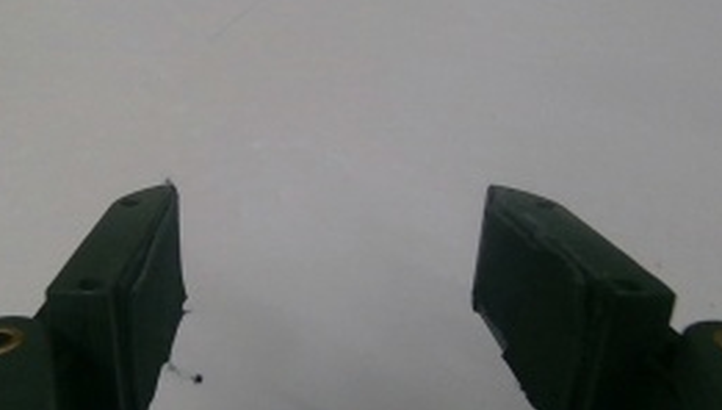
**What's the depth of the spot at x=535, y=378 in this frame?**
approximately 88mm

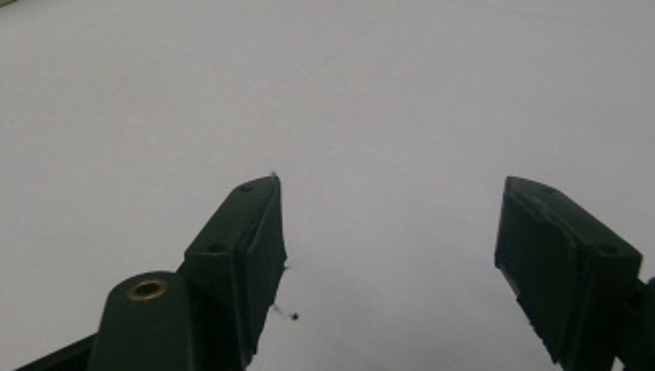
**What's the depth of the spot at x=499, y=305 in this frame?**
approximately 144mm

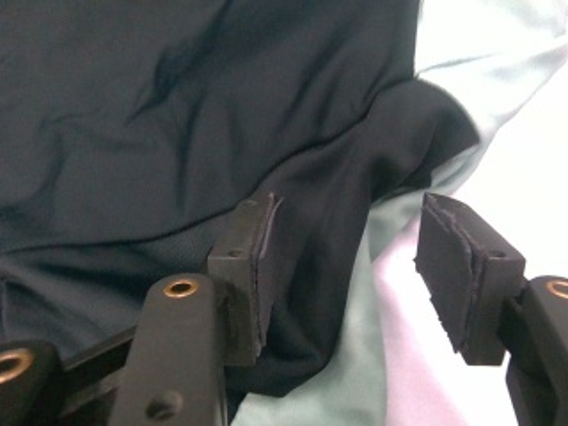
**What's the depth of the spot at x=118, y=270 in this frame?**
approximately 145mm

